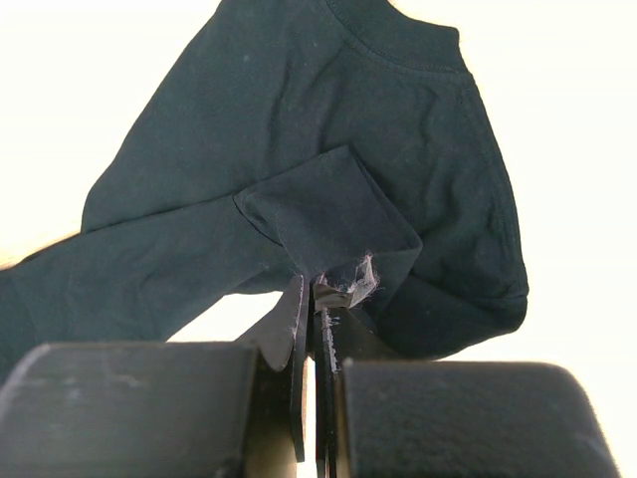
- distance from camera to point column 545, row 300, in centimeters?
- 24.8cm
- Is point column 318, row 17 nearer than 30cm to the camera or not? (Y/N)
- Y
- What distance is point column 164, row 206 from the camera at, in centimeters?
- 31.6cm
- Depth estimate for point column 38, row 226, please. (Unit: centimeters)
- 38.8cm
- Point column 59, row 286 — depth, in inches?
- 14.4in
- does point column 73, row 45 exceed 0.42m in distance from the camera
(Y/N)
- N
